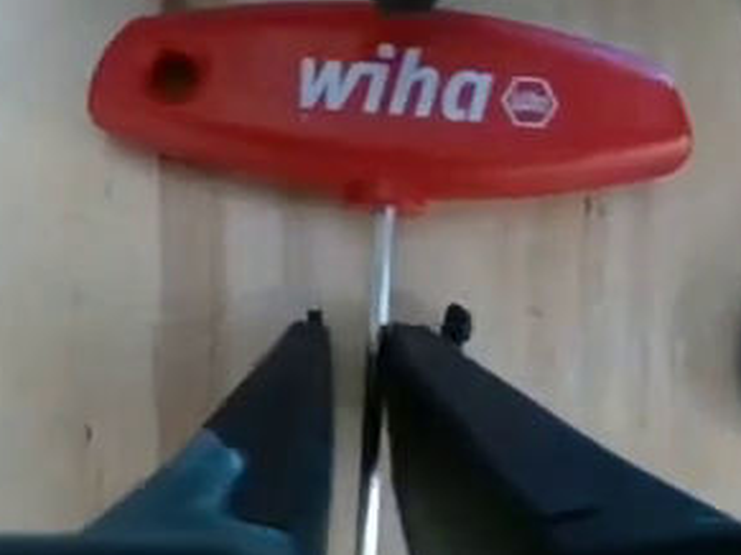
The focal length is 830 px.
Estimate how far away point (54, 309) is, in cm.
9.4
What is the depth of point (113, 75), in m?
0.093
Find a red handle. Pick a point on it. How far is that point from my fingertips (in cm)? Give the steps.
Where the fingertips would meet: pixel (362, 356), depth ~ 10.9 cm
Red handle: pixel (355, 103), depth ~ 9.2 cm
Ahead = object depth - fingertip depth = 9.2 - 10.9 = -1.7 cm
Right of the fingertips ~ -0.3 cm
Down from the fingertips ~ -3.1 cm
Straight-line distance = sqrt(ahead**2 + right**2 + down**2) = sqrt((-1.7)**2 + (-0.3)**2 + (-3.1)**2) = 3.5 cm
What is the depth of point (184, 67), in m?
0.095
